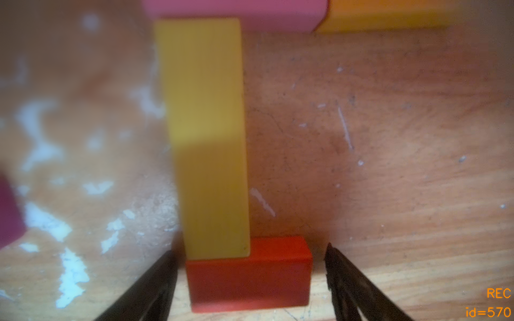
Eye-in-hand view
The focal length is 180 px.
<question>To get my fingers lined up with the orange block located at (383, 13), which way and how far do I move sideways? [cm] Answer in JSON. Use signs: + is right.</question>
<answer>{"right_cm": 4.6}</answer>
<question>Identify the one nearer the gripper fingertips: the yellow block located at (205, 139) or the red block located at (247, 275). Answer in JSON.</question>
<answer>{"value": "red block"}</answer>
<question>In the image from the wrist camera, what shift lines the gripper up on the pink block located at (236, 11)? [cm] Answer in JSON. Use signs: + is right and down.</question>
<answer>{"right_cm": -0.6, "down_cm": -10.2}</answer>
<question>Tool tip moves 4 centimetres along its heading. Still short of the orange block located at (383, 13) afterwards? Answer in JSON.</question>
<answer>{"value": false}</answer>
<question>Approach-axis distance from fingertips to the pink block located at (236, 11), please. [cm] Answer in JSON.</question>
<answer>{"value_cm": 1.1}</answer>
